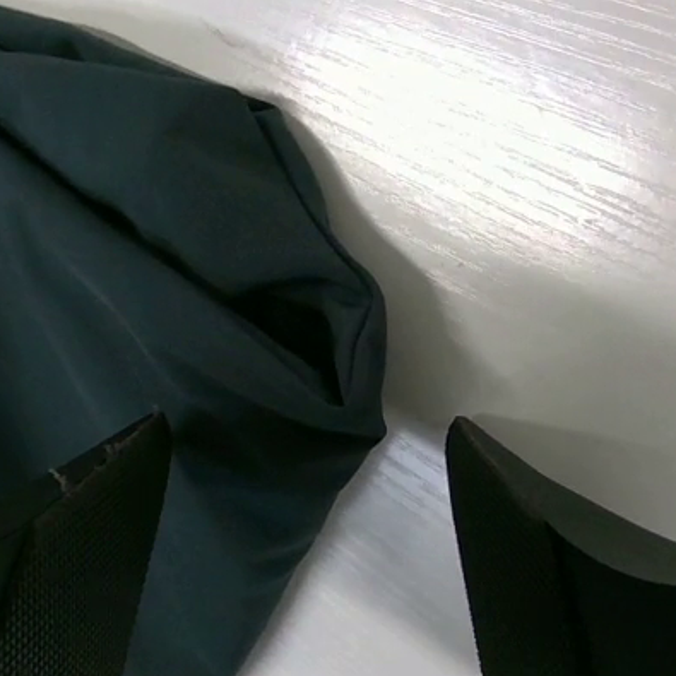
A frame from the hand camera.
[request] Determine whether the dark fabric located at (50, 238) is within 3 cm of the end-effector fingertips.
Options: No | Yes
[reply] No
